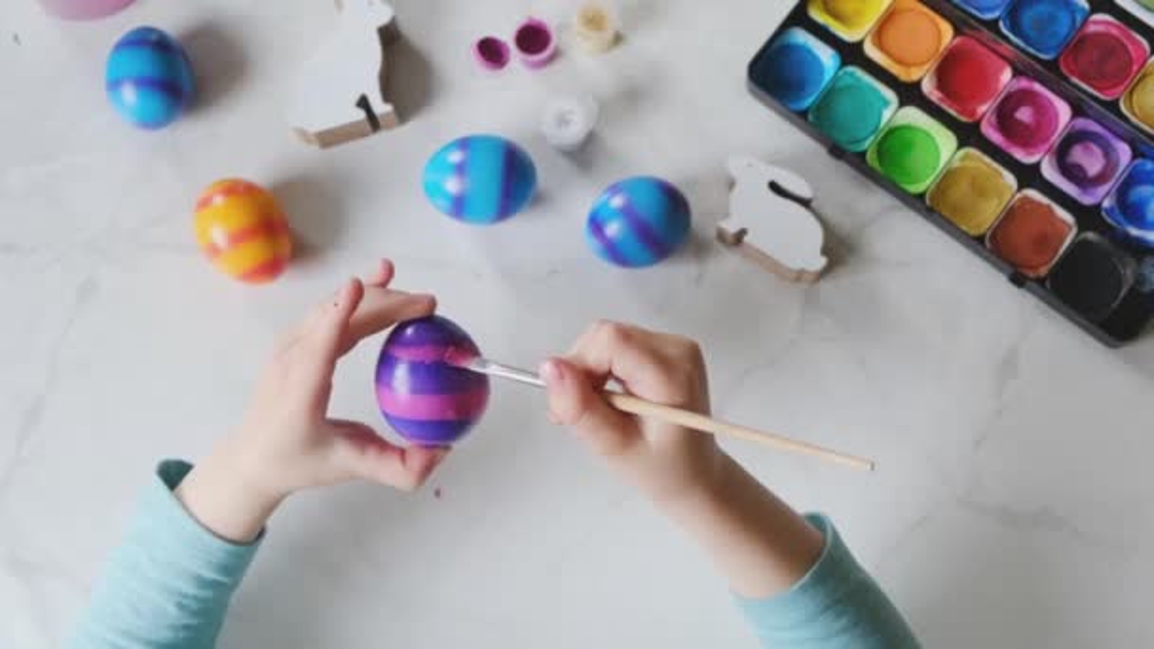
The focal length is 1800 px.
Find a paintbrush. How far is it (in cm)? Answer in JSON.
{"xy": [665, 412], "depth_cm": 71.5}
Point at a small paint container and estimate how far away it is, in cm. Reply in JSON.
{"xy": [1086, 162], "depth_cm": 93.0}
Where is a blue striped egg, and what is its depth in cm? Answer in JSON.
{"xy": [481, 179], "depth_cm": 88.5}
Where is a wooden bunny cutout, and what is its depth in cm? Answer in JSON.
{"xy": [773, 221], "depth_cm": 91.1}
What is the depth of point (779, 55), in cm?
94.6
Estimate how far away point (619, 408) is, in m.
0.74
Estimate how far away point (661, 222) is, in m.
0.88
